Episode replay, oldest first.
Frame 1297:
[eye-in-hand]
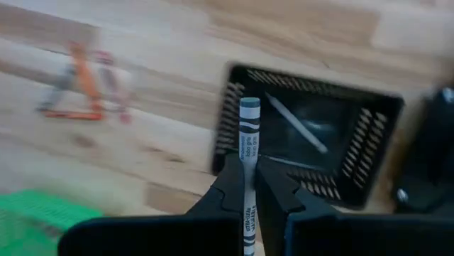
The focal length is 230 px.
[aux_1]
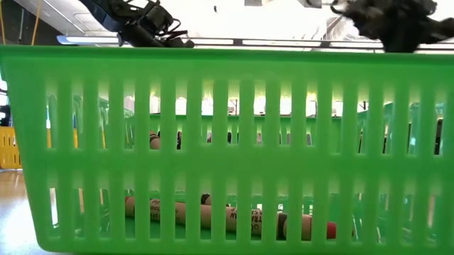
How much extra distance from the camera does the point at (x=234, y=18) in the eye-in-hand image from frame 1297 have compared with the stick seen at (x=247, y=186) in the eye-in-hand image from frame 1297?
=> 6.9 inches
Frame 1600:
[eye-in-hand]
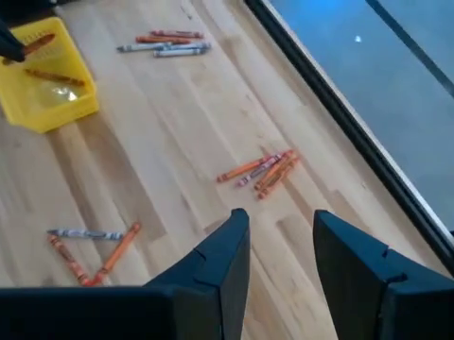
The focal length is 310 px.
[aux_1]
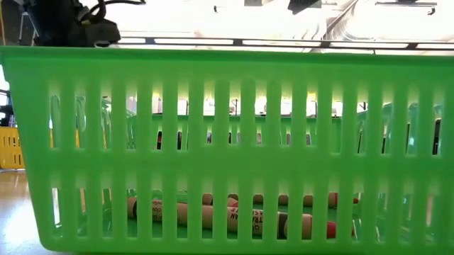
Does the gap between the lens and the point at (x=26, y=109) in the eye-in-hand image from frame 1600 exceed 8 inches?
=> Yes
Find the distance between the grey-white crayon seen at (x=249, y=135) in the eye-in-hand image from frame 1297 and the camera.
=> 3.7 inches
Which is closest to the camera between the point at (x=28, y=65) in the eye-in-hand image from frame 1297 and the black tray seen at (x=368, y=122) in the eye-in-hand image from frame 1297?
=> The black tray seen at (x=368, y=122) in the eye-in-hand image from frame 1297
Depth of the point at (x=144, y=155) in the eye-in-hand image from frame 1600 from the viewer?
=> 18.3 inches
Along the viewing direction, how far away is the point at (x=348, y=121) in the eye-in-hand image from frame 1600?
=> 19.2 inches
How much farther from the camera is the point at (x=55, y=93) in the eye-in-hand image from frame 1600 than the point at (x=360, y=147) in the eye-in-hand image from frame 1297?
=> 10.1 inches
